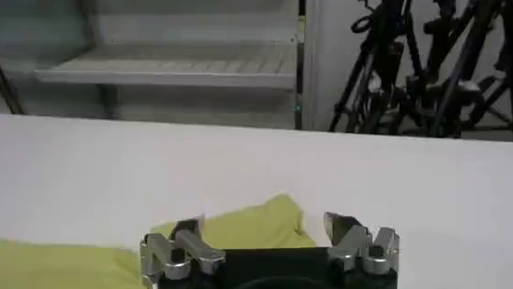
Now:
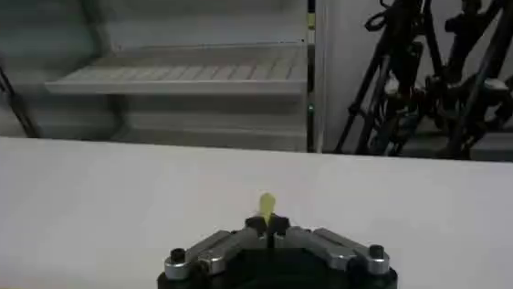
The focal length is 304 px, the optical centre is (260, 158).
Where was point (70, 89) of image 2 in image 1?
[62, 78]
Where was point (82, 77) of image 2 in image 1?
[74, 67]
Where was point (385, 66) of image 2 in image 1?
[369, 65]
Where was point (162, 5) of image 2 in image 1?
[156, 1]
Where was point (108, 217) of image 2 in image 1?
[111, 181]
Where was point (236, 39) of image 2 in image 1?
[228, 37]
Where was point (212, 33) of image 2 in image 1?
[204, 30]
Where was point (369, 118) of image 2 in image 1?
[353, 115]
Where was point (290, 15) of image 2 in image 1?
[280, 15]
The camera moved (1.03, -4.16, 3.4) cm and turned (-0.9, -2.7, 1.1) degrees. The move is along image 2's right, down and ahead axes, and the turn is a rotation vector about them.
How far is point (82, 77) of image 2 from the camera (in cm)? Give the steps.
In image 1: (74, 67)
Lens distortion: small
With the camera's turn undone = (74, 67) rotated by (0.9, 2.7, -1.1) degrees = (91, 68)
Parallax in x = 91 - 82 = 9 px, too small to triangulate
Depth ~ 106.0 cm
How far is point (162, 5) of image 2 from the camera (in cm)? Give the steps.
In image 1: (156, 1)
Lens distortion: small
With the camera's turn undone = (156, 1) rotated by (0.9, 2.7, -1.1) degrees = (168, -1)
Parallax in x = 168 - 162 = 6 px, too small to triangulate
Depth ~ 117.2 cm
